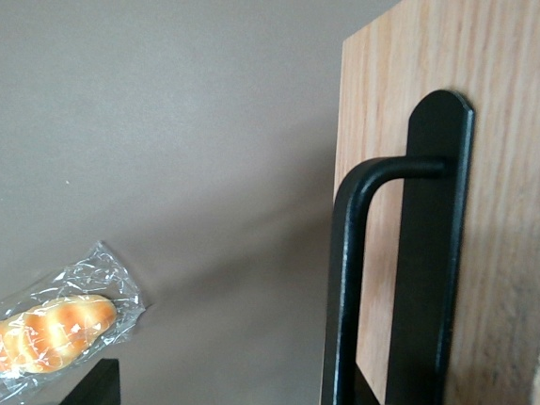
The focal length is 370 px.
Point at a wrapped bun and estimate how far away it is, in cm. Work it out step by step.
Position in the image: (42, 335)
Edges: (32, 307), (54, 371)
Apparent size = sqrt((54 - 32)^2 + (371 - 307)^2) = 68 px
Physical size ≈ 6.1 cm
Depth = focal length * physical size / apparent size = 370 * 6.1 / 68 = 33.2 cm
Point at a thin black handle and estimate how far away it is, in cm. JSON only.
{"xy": [346, 311], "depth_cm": 11.3}
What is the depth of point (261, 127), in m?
0.347
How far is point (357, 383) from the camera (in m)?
0.126
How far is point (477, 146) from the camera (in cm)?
11.1
